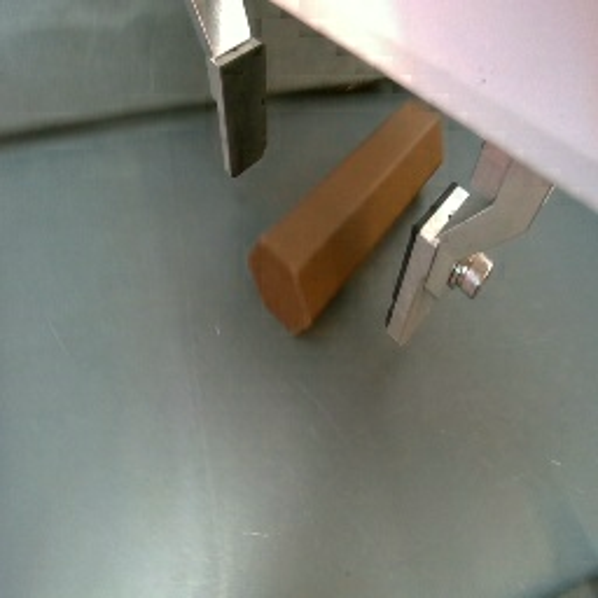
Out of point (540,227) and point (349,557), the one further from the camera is point (540,227).
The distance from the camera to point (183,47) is 0.20 meters.
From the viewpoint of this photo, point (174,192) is 0.18 meters away.
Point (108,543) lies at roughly 0.11 meters from the camera.
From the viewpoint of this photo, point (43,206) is 0.17 meters away.
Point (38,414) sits 0.13 meters from the camera.
